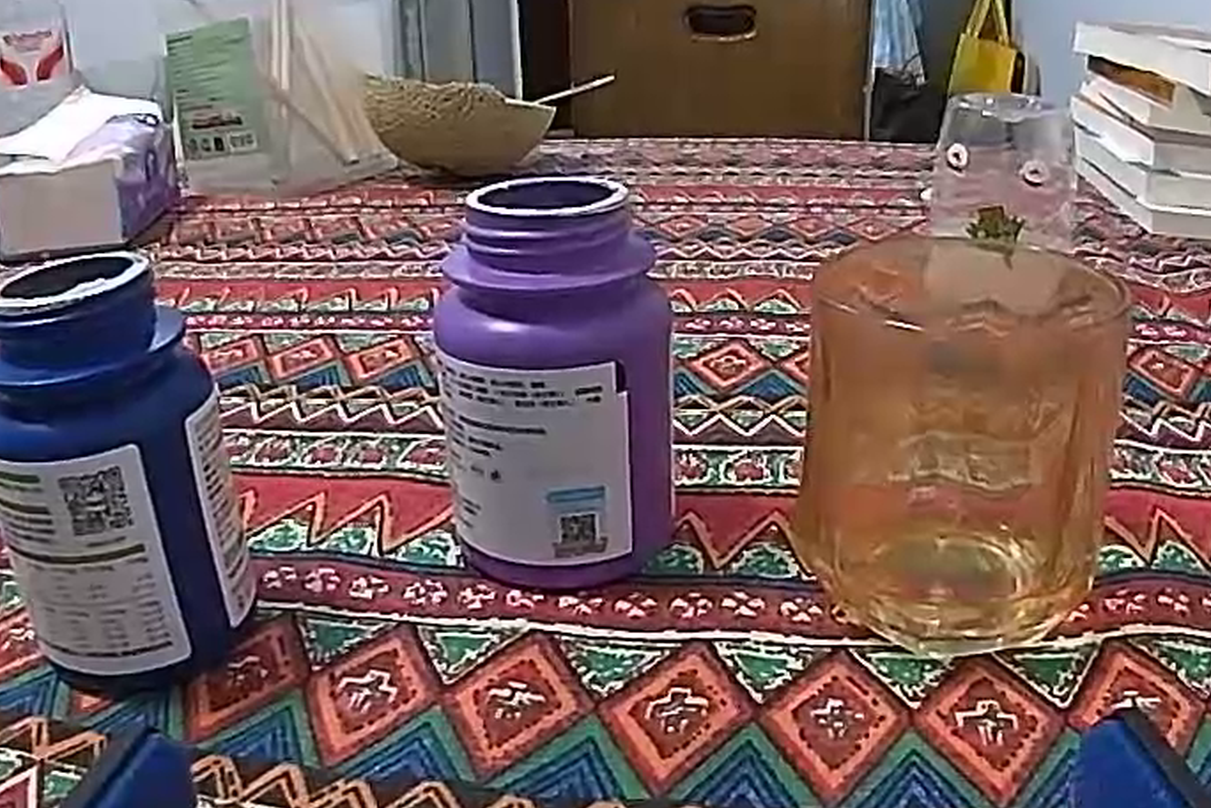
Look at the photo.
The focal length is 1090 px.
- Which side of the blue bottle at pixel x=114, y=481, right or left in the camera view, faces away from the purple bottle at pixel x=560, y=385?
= left
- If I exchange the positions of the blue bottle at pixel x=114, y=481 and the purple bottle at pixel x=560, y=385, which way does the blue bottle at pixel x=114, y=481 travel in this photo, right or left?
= right
